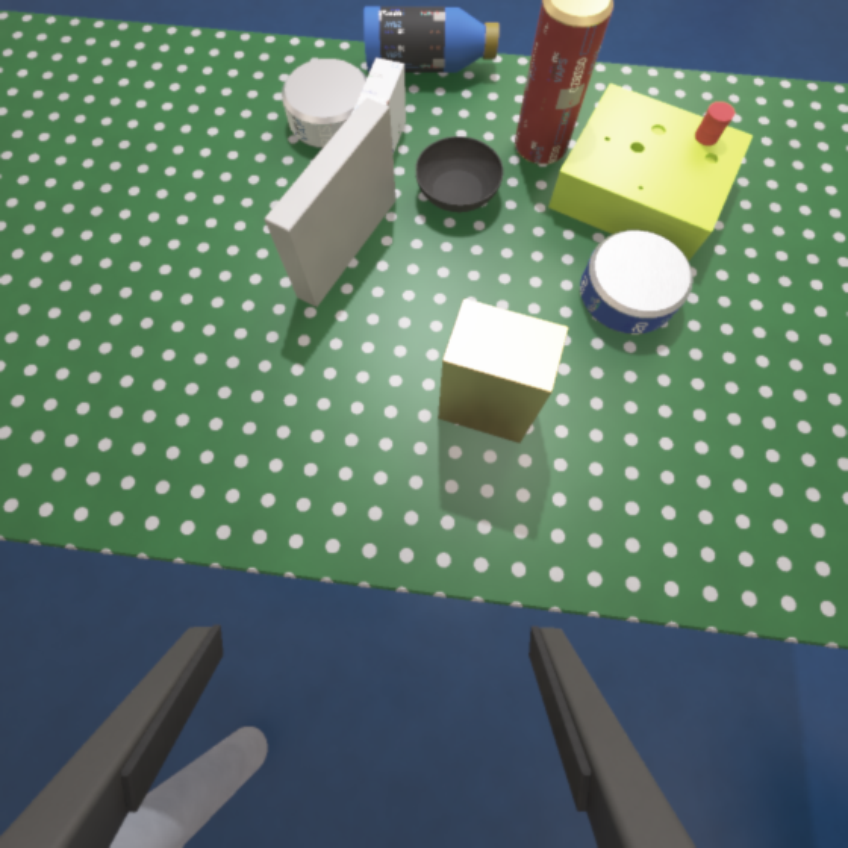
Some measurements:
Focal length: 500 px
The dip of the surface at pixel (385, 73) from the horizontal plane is 0 degrees.
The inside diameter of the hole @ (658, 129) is 0.5in.
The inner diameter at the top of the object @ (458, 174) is 3.1in.
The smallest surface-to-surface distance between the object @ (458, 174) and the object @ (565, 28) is 1.4in.
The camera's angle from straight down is 19 degrees.
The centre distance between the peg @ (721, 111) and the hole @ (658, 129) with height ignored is 1.7in.
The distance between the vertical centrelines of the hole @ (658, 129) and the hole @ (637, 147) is 1.2in.
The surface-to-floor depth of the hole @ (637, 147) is 0.4in.
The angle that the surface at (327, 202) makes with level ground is 90 degrees.
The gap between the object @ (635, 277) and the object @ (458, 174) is 4.1in.
